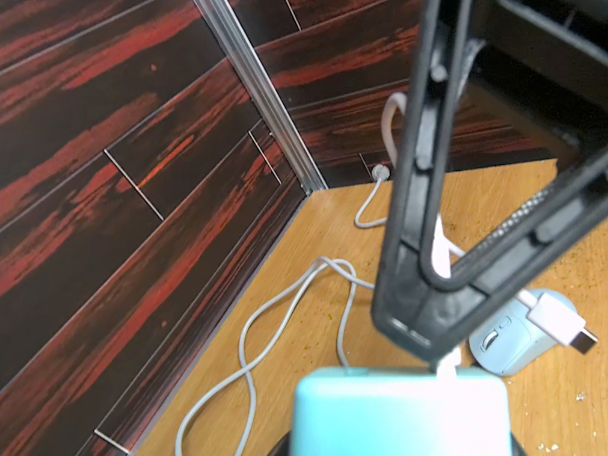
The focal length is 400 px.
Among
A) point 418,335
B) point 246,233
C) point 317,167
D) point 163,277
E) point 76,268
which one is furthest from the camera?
point 317,167

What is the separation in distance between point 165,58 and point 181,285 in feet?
1.002

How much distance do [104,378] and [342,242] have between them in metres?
0.335

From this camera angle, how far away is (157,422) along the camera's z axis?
576mm

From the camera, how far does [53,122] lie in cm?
52.5

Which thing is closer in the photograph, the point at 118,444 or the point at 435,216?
the point at 435,216

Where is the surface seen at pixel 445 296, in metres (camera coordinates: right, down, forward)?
(0.027, 0.013, 0.074)

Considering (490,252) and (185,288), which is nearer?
(490,252)

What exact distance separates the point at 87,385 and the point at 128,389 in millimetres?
49

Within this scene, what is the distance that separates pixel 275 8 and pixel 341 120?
7.47 inches

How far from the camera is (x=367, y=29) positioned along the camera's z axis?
1.919ft

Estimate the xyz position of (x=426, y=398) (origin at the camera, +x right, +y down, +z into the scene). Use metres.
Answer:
(0.021, 0.027, 0.067)

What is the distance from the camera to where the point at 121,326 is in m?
0.564

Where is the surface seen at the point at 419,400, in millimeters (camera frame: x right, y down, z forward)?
(20, 28, 67)

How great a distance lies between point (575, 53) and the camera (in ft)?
0.248

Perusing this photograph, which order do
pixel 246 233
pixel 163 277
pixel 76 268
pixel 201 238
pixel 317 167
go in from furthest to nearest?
pixel 317 167 → pixel 246 233 → pixel 201 238 → pixel 163 277 → pixel 76 268

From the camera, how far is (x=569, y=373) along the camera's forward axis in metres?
0.318

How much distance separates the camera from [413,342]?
0.239ft

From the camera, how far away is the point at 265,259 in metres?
0.746

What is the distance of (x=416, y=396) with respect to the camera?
0.221 feet

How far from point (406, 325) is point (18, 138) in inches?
21.14

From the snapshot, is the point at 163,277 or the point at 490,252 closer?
the point at 490,252

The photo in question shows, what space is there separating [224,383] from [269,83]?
0.462 m
